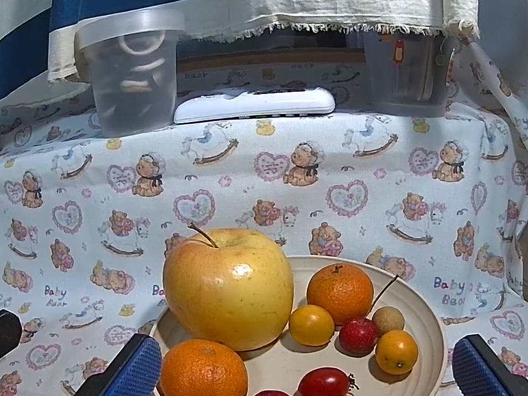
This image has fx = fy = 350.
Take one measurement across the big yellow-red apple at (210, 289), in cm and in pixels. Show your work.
Real size ~ 8.3 cm
Edge pixels: (164, 289), (293, 289)
Size in pixels = 293 - 164 = 129 px
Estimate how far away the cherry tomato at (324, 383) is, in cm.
19.8
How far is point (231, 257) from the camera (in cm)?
21.0
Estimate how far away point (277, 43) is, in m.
0.402
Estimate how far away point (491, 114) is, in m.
0.299
